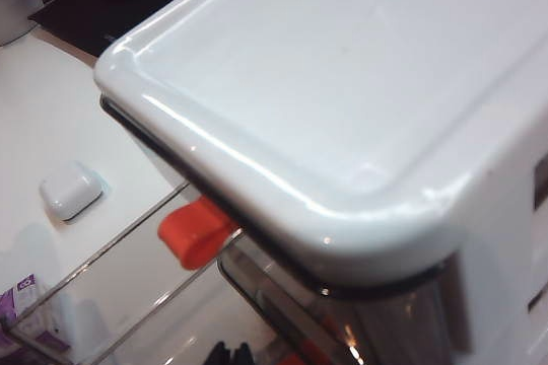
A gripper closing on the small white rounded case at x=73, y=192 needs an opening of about 0.047 metres.
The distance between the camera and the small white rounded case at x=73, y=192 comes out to 0.369 metres.
